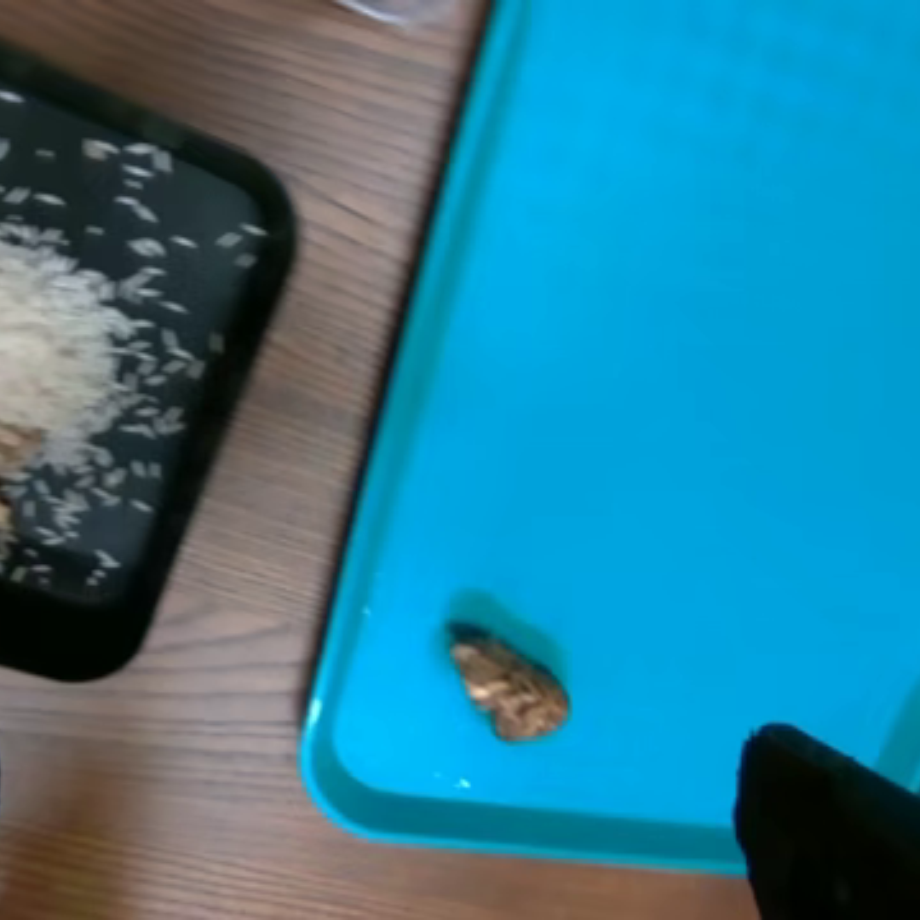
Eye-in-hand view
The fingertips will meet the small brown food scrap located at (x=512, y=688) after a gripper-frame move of 5.6 cm to the right, 15.1 cm down and 18.2 cm forward.
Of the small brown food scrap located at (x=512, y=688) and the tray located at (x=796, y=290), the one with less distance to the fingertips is the small brown food scrap.
